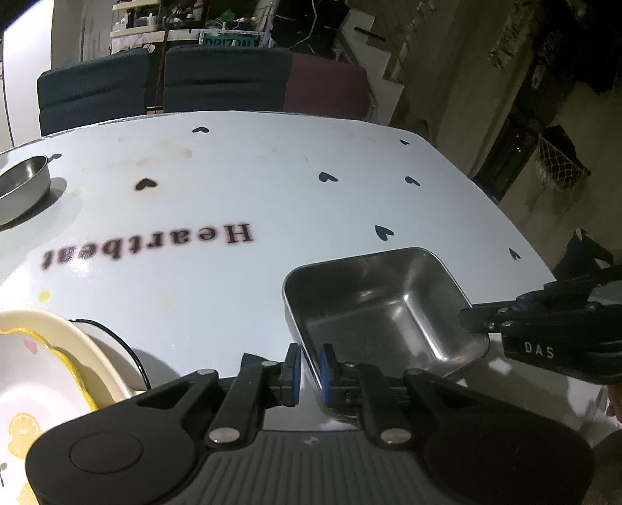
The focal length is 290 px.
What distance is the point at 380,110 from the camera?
6.562 ft

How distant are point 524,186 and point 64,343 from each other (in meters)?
2.539

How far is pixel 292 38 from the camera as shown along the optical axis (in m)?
1.331

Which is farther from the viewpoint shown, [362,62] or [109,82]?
[362,62]

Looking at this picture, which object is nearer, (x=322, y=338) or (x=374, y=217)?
(x=322, y=338)

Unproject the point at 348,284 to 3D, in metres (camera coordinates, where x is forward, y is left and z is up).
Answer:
(0.229, -0.029, 0.001)

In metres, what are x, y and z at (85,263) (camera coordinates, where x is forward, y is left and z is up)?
(0.203, 0.203, 0.020)

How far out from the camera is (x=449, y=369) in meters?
0.212

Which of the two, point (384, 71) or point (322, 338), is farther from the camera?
point (384, 71)

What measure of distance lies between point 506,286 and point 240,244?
338mm

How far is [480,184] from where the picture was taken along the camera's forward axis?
218.9 centimetres

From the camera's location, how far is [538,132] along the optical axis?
4.795 ft

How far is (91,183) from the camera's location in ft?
0.873

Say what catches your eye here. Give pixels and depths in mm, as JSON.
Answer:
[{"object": "square metal tray", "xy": [385, 311], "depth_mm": 246}, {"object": "white table", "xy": [253, 187], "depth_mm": 319}]

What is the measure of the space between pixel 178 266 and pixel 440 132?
115.54 inches

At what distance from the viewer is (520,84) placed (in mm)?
1387

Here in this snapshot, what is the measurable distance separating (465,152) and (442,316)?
2626 millimetres

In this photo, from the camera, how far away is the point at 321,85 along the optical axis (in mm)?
1530
